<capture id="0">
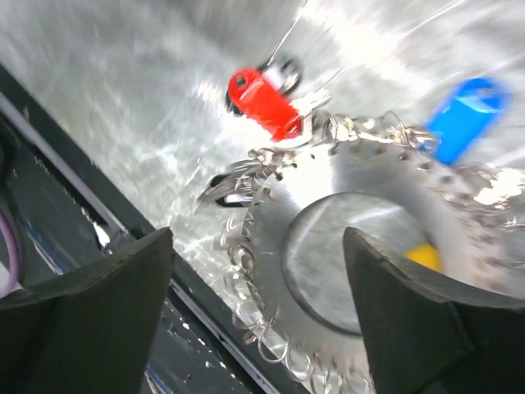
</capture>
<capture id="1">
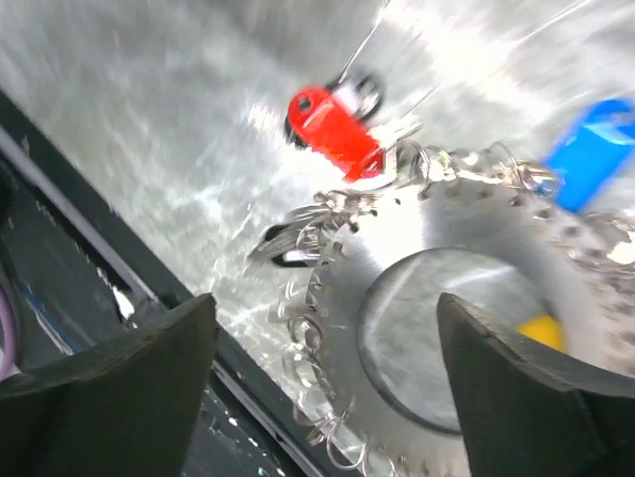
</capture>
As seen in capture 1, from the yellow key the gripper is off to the left.
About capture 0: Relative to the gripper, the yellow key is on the right.
